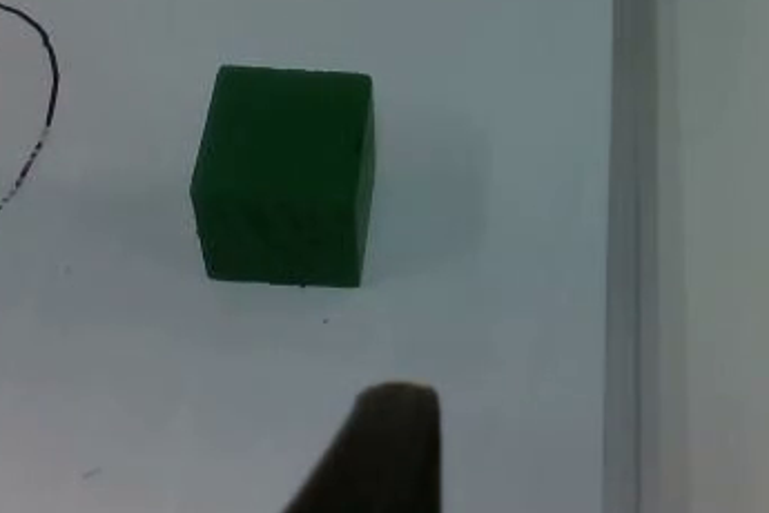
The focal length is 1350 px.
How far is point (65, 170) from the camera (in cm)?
46.3
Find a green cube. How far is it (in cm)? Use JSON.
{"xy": [284, 175], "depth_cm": 39.8}
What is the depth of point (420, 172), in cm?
46.5
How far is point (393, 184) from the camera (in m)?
0.461
